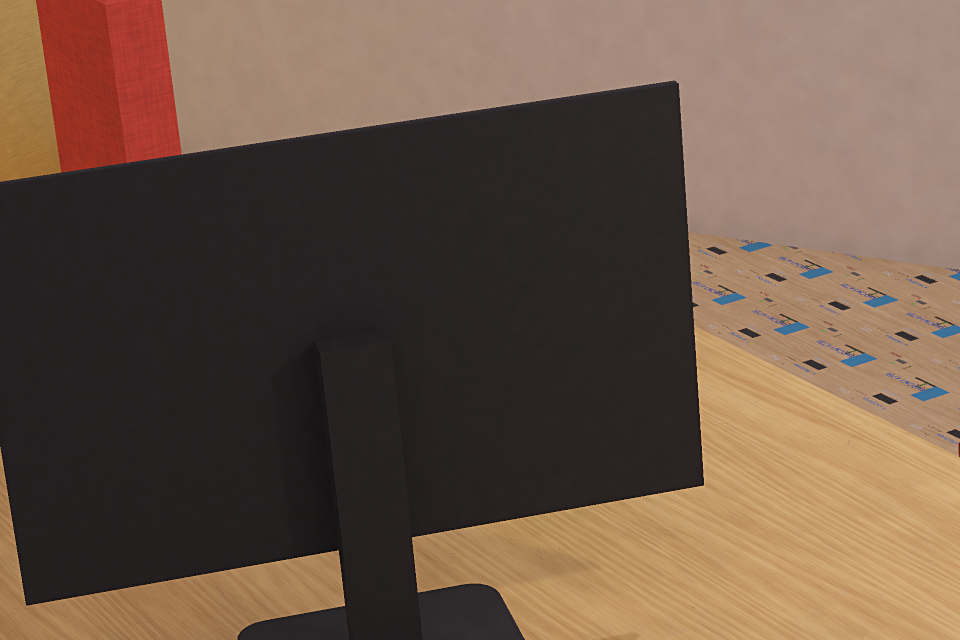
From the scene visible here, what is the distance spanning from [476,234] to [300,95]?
4083 mm

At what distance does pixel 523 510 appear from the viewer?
2.224m

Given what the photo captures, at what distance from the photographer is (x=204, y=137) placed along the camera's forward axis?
20.956ft

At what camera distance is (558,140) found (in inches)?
83.69

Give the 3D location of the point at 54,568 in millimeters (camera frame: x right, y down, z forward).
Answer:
(-327, 191, 2151)

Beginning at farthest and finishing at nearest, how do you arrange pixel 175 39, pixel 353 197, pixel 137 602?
pixel 175 39 > pixel 137 602 > pixel 353 197

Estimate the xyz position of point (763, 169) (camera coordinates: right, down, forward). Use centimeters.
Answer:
(56.2, -29.8, 555.1)

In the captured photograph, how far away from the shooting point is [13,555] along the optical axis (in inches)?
97.84

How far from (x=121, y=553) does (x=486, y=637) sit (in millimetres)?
302

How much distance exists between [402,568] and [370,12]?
3.893 metres

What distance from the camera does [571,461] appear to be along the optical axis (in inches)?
87.38

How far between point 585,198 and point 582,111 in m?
0.069

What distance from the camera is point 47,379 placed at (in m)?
2.098

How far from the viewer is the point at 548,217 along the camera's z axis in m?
2.145

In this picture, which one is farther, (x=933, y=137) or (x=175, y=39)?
(x=175, y=39)

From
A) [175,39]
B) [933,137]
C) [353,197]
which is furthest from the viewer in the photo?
[175,39]

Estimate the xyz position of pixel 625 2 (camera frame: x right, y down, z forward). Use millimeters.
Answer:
(291, -635, 5600)

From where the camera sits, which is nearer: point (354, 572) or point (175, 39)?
point (354, 572)

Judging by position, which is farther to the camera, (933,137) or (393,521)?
(933,137)

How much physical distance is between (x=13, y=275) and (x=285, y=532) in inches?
11.85

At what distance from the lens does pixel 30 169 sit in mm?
6303

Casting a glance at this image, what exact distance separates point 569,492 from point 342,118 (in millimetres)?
3963

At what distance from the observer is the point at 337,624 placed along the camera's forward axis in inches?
89.93
